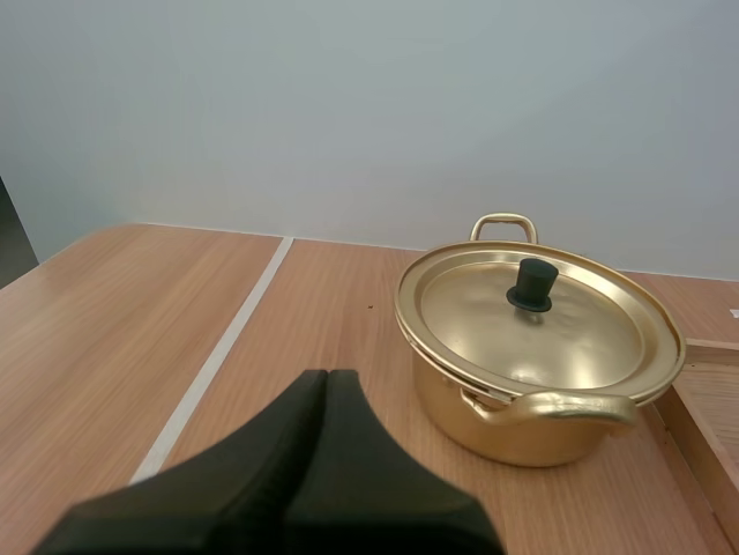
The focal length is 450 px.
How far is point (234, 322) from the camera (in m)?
0.367
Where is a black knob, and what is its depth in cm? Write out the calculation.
Pixel: (537, 274)
Edges: (527, 309), (537, 259)
Size in pixels = √((537 - 527)² + (309 - 259)²) = 51 px
True size ≈ 3.0 cm
Depth = focal length · true size / size in pixels = 450 · 3.0 / 51 = 26.5 cm
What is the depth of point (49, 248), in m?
0.550
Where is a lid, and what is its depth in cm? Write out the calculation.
Pixel: (522, 318)
Edges: (422, 256), (655, 394)
Size in pixels = √((655 - 422)² + (394 - 256)²) = 271 px
True size ≈ 16.7 cm
Depth = focal length · true size / size in pixels = 450 · 16.7 / 271 = 27.7 cm
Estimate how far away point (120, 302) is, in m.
0.380
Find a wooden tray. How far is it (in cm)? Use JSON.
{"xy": [699, 409], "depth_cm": 27.7}
